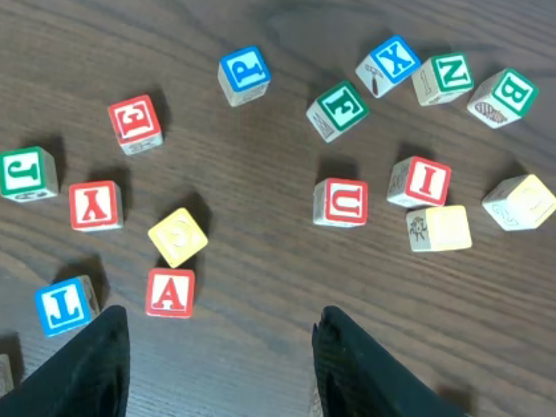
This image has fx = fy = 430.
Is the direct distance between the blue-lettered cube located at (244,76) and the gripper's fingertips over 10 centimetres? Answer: Yes
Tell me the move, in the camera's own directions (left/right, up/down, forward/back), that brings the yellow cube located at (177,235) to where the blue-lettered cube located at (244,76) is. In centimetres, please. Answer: right 4.6, up 11.1, forward 2.3
